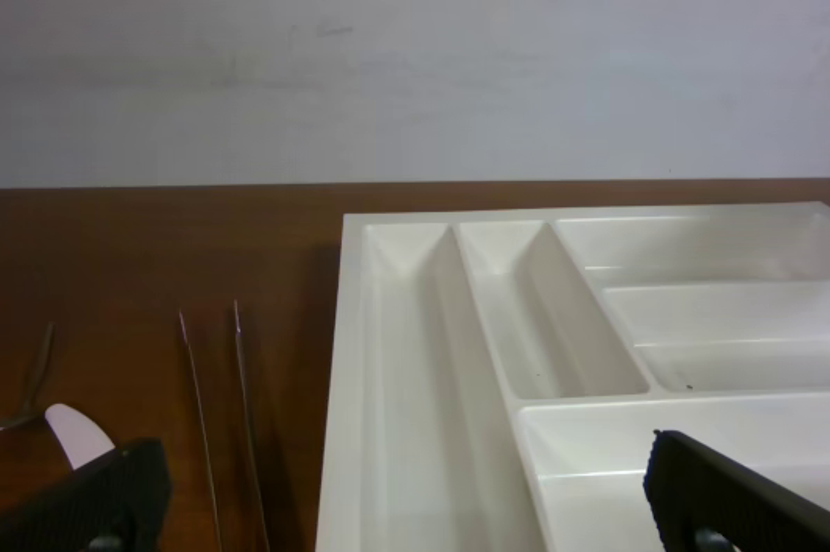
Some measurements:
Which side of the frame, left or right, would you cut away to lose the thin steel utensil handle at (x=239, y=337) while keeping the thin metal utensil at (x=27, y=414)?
right
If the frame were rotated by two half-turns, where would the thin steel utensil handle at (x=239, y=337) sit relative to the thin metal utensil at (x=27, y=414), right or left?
right
